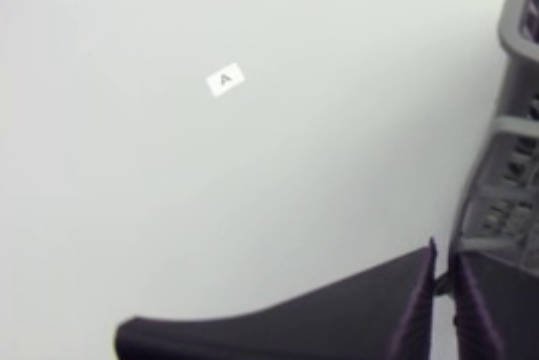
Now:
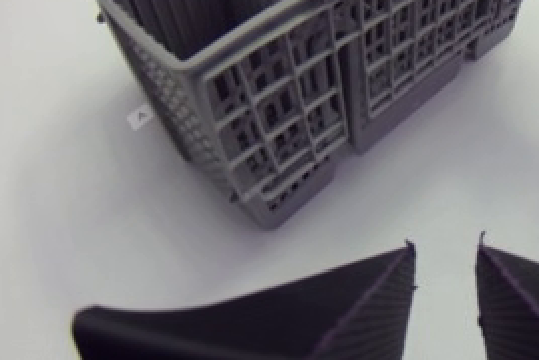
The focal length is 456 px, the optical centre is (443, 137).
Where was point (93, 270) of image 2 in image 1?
[152, 268]
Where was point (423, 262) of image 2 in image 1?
out of view
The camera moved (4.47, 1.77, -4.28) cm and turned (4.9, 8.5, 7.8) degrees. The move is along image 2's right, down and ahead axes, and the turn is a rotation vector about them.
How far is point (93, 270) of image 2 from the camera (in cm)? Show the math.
In image 1: (152, 268)
Lens distortion: too large to triangulate
Estimated depth ≈ 17.7 cm
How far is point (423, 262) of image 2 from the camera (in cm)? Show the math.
In image 1: out of view, so can't triangulate
Estimated depth ≈ 20.9 cm
